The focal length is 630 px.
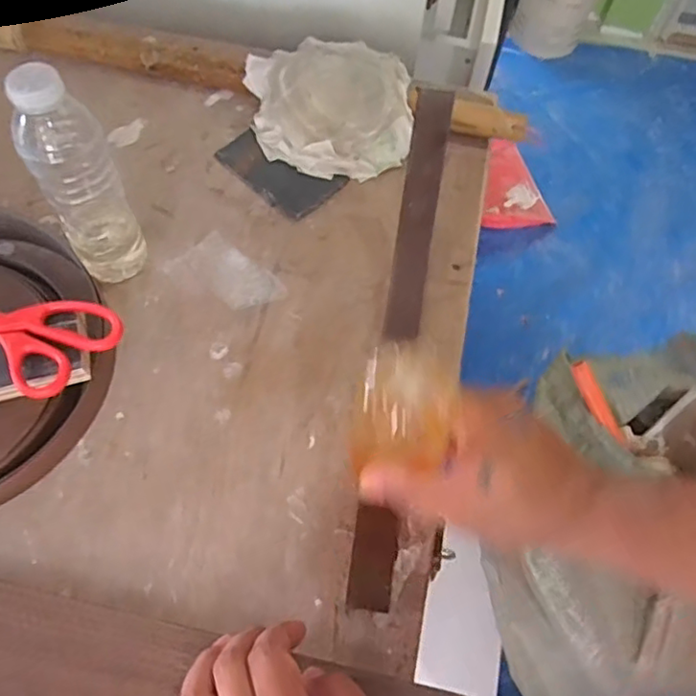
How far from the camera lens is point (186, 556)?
43.6 centimetres

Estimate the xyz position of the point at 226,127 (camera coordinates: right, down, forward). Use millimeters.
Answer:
(-119, -217, 621)

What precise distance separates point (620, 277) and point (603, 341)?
0.18 metres

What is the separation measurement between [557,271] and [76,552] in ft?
4.21

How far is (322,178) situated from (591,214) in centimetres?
123.0

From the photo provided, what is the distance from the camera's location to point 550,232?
1512mm

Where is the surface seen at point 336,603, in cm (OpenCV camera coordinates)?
(-0.8, 17.2, 42.6)

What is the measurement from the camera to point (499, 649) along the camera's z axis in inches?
37.12

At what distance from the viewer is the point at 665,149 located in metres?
1.67

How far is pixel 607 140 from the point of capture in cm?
169.7

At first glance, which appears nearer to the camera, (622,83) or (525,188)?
(525,188)

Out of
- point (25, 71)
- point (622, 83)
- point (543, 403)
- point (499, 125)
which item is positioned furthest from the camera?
point (622, 83)

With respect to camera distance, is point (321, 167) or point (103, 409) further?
point (321, 167)

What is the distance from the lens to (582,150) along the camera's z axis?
5.538ft

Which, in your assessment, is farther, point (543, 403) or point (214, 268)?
point (543, 403)

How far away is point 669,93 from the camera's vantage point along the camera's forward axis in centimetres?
176.9

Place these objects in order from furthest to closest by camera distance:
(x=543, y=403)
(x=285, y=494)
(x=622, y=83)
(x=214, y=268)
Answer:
(x=622, y=83) → (x=543, y=403) → (x=214, y=268) → (x=285, y=494)

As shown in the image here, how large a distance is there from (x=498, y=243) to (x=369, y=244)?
3.204 feet

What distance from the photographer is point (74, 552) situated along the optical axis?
0.43m

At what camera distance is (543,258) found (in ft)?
4.86

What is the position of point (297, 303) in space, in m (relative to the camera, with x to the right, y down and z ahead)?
(-0.043, -0.038, 0.535)

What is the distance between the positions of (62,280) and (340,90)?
0.30 metres

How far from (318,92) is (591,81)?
1.54m
